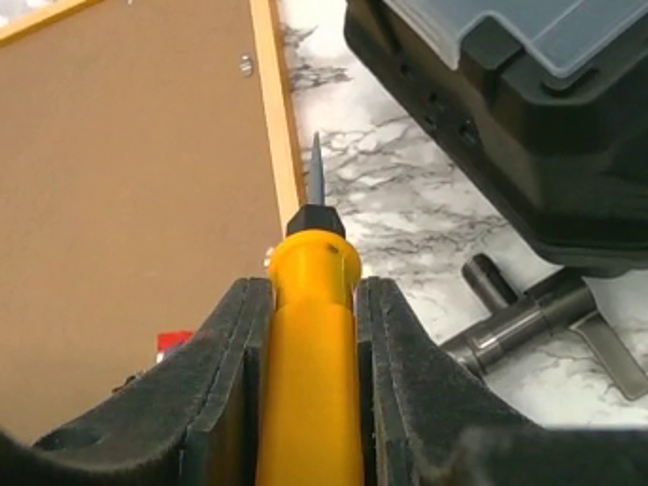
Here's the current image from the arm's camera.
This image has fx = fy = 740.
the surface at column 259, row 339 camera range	12 centimetres
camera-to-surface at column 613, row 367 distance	38 centimetres
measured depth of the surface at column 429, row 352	10 centimetres
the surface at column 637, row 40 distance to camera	24 centimetres
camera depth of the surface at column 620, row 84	24 centimetres
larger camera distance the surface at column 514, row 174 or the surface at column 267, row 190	the surface at column 267, row 190
